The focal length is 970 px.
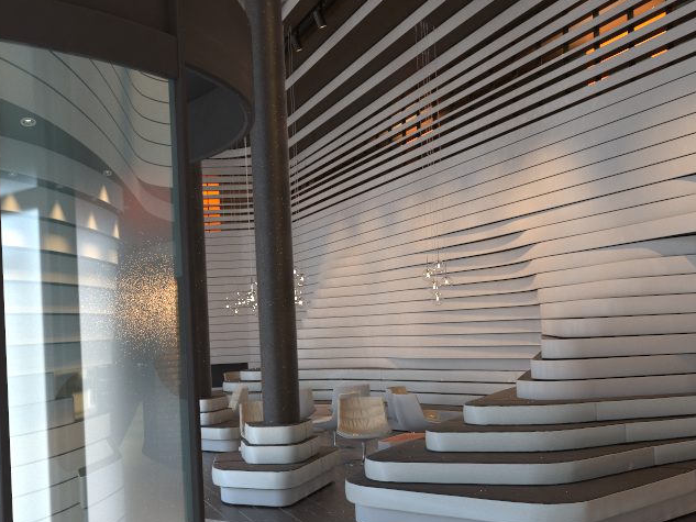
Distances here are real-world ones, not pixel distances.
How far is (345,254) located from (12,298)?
1556 centimetres

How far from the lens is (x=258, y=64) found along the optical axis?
9.67m

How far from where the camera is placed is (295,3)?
1307cm

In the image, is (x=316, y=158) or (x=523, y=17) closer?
(x=523, y=17)

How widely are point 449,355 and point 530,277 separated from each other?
2.71 metres

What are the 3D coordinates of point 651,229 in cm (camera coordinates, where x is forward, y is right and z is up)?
(934, 289, 30)

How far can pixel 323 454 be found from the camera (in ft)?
32.2

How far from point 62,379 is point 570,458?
5.75m

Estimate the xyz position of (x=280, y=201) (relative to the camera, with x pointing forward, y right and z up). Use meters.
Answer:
(9.61, -0.66, 0.58)

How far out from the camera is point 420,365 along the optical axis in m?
15.2

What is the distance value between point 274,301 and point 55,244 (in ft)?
23.4

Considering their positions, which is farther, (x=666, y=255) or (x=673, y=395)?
(x=666, y=255)

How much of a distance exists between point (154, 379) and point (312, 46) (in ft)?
42.5

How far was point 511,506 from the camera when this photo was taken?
6764 mm

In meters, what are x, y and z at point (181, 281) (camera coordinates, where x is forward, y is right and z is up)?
(2.75, -0.47, -0.06)

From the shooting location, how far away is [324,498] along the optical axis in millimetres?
9257

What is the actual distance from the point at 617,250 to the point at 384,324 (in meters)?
6.60

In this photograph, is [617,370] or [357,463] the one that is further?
[357,463]

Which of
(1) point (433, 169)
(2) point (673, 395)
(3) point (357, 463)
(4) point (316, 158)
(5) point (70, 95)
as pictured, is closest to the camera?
(5) point (70, 95)

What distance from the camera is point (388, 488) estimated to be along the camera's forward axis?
7515 millimetres

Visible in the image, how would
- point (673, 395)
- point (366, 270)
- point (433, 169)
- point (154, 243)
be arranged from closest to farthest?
point (154, 243) → point (673, 395) → point (433, 169) → point (366, 270)

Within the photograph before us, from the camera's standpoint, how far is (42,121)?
2.40 metres

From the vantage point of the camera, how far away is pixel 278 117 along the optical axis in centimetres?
968
